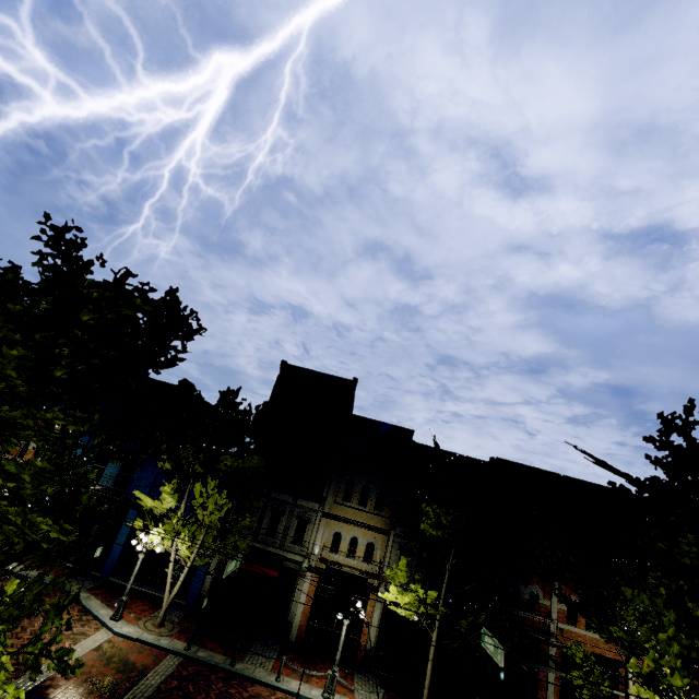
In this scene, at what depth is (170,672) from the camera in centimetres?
1327

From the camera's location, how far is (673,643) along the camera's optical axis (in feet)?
14.0

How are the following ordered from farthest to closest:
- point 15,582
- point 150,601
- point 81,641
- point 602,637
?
point 150,601
point 602,637
point 81,641
point 15,582

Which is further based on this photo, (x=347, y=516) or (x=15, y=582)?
(x=347, y=516)

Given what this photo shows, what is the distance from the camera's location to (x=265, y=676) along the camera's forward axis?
14430 mm

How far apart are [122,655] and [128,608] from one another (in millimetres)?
3838

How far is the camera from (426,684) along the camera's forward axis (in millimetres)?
15156

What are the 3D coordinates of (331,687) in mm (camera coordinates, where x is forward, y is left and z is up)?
(14523, 749, -14047)

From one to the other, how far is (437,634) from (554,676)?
309 inches

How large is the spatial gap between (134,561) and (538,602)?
905 inches

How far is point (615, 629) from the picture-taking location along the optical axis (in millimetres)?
5363

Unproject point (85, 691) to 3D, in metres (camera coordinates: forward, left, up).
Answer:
(11.20, 8.45, -10.97)

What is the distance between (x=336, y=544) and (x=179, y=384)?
45.2 ft

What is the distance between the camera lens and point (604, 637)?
15.3 meters

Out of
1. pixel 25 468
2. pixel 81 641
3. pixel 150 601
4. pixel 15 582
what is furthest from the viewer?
pixel 150 601

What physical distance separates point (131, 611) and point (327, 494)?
420 inches

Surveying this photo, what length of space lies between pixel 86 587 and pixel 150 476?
18.5ft

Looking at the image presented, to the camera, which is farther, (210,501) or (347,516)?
(347,516)

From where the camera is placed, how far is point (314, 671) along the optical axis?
52.2ft

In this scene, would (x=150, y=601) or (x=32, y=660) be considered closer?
(x=32, y=660)

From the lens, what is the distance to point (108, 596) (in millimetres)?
17281

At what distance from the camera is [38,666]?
3502 millimetres

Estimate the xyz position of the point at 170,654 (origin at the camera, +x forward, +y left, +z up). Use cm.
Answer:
(1432, 732, -1251)
